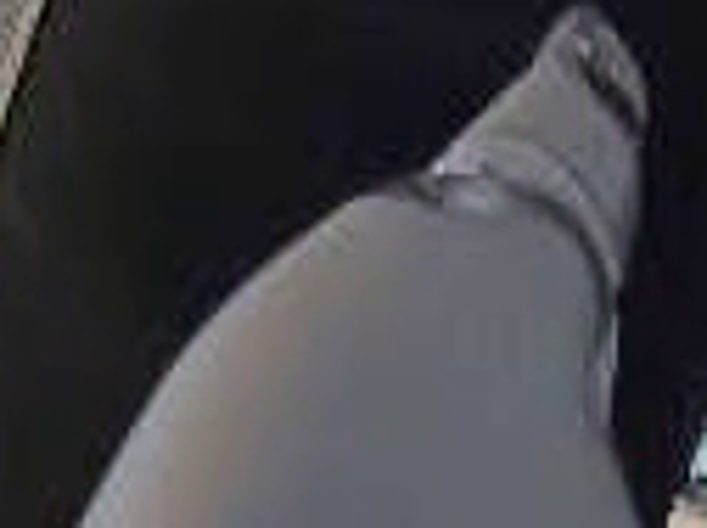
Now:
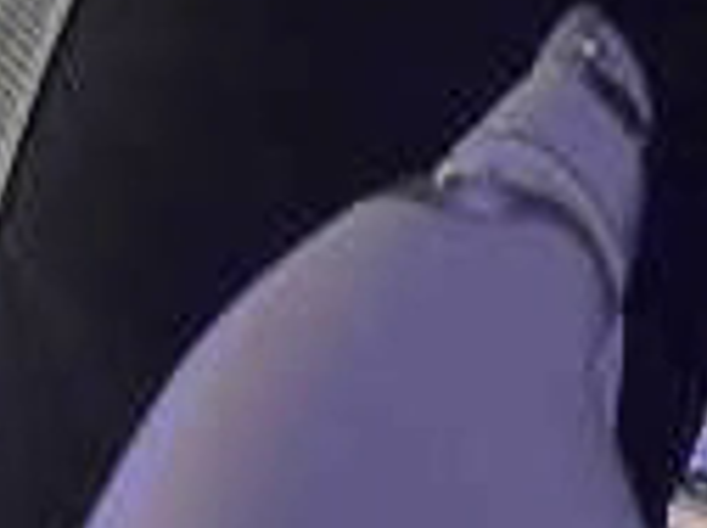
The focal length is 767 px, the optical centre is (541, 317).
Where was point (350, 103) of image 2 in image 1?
[343, 39]
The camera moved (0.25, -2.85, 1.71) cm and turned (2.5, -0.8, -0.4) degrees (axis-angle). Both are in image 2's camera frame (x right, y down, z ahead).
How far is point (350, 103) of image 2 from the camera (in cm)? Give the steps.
Match in image 1: (343, 39)
Lens distortion: too large to triangulate
Depth by eye ≈ 86.7 cm
